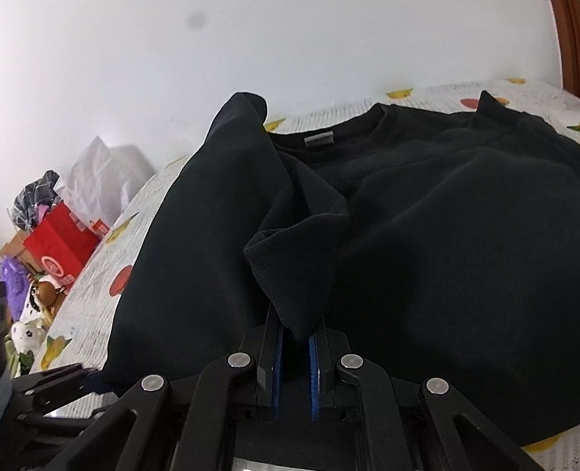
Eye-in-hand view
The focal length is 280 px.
[request] From the camera, how far is the black sweatshirt located at (471,244)? (in cm)
[reply] approximately 14.9 cm
[request] From the camera's point of view, which is nearer: the red bag located at (59,244) or the spot at pixel (128,414)?
[reply] the spot at pixel (128,414)
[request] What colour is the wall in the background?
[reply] white
[request] The white plastic bag located at (104,180) or the spot at pixel (441,359), which one's closer?
[reply] the spot at pixel (441,359)
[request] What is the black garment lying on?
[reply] a white patterned cloth
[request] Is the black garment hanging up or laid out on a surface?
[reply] It is laid out on a surface, with a sleeve folded over.
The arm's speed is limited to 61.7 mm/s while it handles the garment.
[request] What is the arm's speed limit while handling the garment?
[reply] 61.7 mm/s
[request] which is deeper the spot at pixel (359,372) or the spot at pixel (169,168)
[reply] the spot at pixel (169,168)
